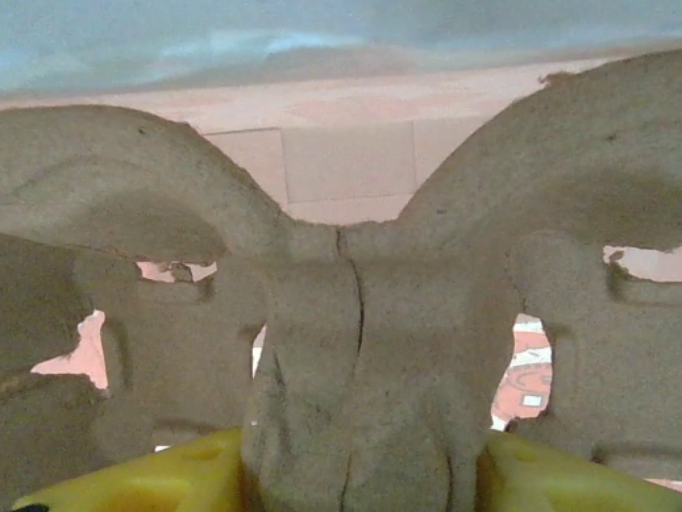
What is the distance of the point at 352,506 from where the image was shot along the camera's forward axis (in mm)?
64

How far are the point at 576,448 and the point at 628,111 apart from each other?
0.210 ft

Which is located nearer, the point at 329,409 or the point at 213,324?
the point at 329,409

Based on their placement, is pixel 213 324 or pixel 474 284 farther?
pixel 213 324

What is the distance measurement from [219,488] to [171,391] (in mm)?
40

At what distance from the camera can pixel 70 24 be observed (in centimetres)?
6.3

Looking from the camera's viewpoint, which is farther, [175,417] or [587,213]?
[175,417]

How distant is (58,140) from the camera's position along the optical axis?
2.53 inches

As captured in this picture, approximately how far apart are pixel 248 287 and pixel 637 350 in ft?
0.237

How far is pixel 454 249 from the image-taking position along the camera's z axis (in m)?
0.063

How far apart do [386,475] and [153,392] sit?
0.198 feet

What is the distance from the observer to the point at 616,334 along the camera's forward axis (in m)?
0.091

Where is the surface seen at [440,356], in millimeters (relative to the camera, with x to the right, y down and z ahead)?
(13, 13, 66)

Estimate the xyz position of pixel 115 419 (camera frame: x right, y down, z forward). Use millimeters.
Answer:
(-47, 34, 108)

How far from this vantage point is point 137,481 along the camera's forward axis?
0.072 metres

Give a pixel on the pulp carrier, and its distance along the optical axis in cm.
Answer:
(573, 334), 9.2 cm

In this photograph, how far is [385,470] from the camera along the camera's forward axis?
0.064 m

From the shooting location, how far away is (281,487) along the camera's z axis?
6.6cm
